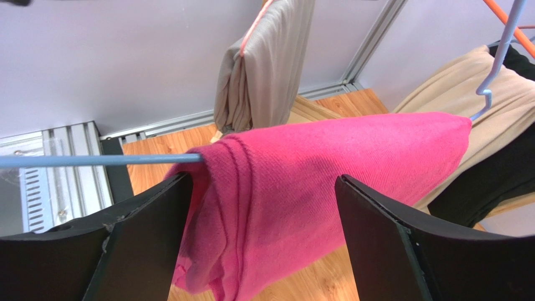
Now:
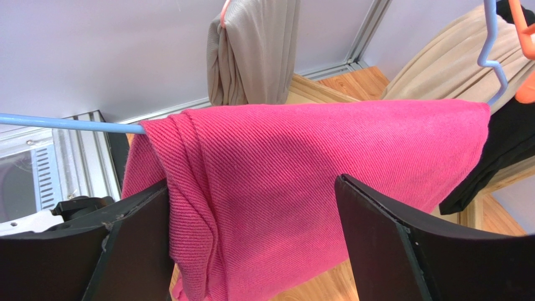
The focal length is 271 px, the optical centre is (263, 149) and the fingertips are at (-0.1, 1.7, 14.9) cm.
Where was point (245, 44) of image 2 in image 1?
[259, 72]
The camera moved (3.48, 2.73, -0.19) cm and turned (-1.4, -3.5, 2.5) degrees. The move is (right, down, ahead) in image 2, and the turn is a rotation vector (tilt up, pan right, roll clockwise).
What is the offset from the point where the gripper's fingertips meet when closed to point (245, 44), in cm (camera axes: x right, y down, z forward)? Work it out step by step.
Match in image 1: (259, 72)
Lens distortion: small
With the camera's turn undone = (259, 72) rotated by (1.4, 3.5, -2.5) degrees = (272, 65)
Parallax in x = 272 - 245 = 27 px
Pixels from centre = 272 - 263 = 9 px
Depth = (focal length × move right - pixels from centre × move ahead) / parallax = (271 × 3.48 - 9 × (-0.19)) / 27 = (943.08 - (-1.71)) / 27 = 944.79 / 27 = 35.0 cm
Right of the camera = (x - centre x) × depth / focal length = (245 - 263) × 35.0 / 271 = -2.3 cm
Down from the camera = (y - centre y) × depth / focal length = (44 - 149) × 35.0 / 271 = -13.6 cm
Offset = (right, down, depth) - fingertips = (-2.3, -13.6, 35.0) - (-0.1, 1.7, 14.9) = (-2.2, -15.3, 20.1) cm
Between the fingers? no
